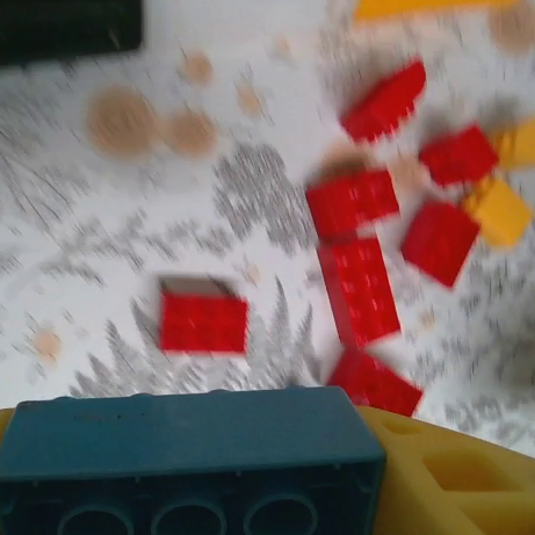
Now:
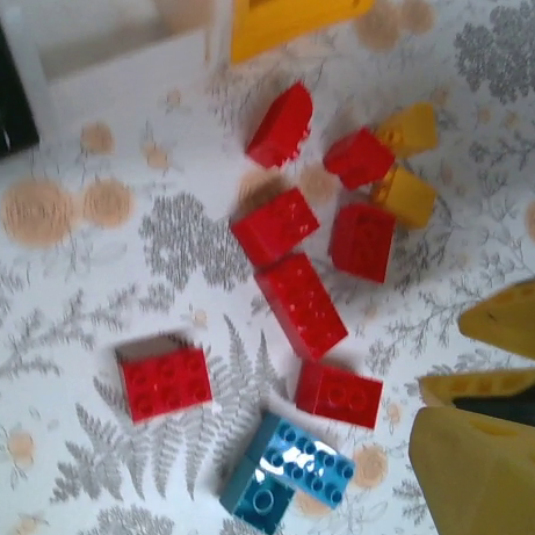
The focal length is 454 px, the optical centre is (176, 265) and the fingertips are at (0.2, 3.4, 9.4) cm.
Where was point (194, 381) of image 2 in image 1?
[231, 331]
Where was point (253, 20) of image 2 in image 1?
out of view
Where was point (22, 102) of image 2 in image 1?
[138, 3]
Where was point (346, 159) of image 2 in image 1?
[445, 153]
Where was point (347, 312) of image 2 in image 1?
[404, 312]
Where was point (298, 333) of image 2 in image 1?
[348, 316]
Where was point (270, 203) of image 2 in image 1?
[353, 178]
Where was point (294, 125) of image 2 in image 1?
[398, 104]
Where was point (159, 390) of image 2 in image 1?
[194, 330]
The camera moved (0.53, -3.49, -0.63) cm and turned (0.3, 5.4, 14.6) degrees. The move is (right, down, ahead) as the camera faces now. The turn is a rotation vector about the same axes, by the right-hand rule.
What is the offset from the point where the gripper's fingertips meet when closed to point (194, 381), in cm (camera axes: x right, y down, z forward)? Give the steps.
Match in image 1: (231, 331)
Lens distortion: small
Corrected for the turn = (231, 331) rotated by (-0.3, -5.4, -14.6) degrees = (203, 322)
Parallax in y = 322 - 381 = -59 px
Pixels from centre = 322 - 265 = 57 px
Depth = (focal length * move down - pixels from centre * move ahead) / parallax = (454 * (-3.49) - 57 * (-0.63)) / (-59) = (-1584.46 - (-35.91)) / (-59) = -1548.55 / (-59) = 26.2 cm
Right of the camera = (x - centre x) * depth / focal length = (194 - 176) * 26.2 / 454 = 1.0 cm
Down from the camera = (y - centre y) * depth / focal length = (381 - 265) * 26.2 / 454 = 6.7 cm
Offset = (right, down, depth) - fingertips = (1.0, 6.7, 26.2) - (0.2, 3.4, 9.4) = (0.8, 3.3, 16.8) cm
Is that point where the fingertips would close? no
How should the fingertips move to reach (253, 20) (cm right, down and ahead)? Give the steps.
Match in image 1: out of view, so can't triangulate
Depth by eye ~ 25.7 cm
Right of the camera = (x - centre x) * depth / focal length = (253 - 176) * 25.7 / 454 = 4.4 cm
Down from the camera = (y - centre y) * depth / focal length = (20 - 265) * 25.7 / 454 = -13.9 cm
Offset = (right, down, depth) - fingertips = (4.4, -13.9, 25.7) - (0.2, 3.4, 9.4) = (4.2, -17.3, 16.3) cm
Is that point where the fingertips would close? no
